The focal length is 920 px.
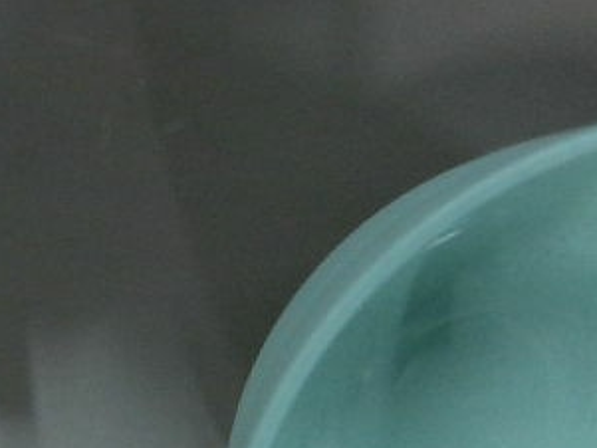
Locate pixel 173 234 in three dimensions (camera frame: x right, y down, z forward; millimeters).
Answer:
(-26, 2, 190)

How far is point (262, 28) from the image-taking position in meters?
0.187

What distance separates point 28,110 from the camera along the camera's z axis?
17.9cm

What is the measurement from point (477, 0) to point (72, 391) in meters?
0.118

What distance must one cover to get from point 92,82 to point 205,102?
23mm

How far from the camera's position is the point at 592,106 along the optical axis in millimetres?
209

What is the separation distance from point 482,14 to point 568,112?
0.097ft

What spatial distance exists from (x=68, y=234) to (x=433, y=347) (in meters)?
0.081

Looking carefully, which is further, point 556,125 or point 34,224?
point 556,125

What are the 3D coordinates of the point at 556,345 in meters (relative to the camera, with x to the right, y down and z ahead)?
(0.056, 0.027, 0.207)

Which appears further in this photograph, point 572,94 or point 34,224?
point 572,94

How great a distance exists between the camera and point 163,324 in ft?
0.635

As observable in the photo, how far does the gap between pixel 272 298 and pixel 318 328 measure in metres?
0.067

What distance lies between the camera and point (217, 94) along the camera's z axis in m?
0.187

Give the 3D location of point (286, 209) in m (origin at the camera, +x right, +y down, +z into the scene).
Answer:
(-0.003, -0.003, 0.196)

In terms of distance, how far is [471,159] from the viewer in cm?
20.4

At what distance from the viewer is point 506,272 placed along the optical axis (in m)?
0.199

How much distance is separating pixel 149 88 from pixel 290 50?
1.17 inches

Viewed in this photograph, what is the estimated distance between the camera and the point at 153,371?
0.641ft

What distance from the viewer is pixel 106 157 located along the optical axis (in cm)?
18.4
